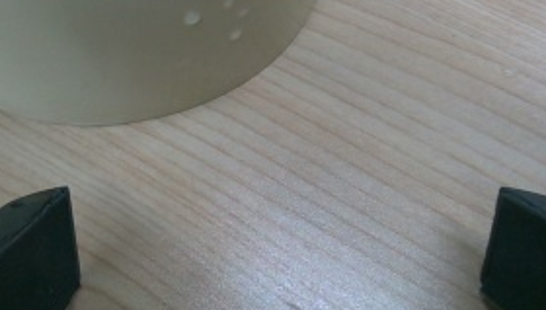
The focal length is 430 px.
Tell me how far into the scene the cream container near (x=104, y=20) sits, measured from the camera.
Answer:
8.1 centimetres
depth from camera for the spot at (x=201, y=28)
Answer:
9.4 centimetres
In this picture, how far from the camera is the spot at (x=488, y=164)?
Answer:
11.5 centimetres
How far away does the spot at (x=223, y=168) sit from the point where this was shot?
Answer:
11.0 centimetres
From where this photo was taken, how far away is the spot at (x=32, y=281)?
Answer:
6.6 centimetres
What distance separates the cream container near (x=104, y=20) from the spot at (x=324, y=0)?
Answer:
8.2 centimetres
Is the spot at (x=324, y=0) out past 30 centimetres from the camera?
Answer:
no
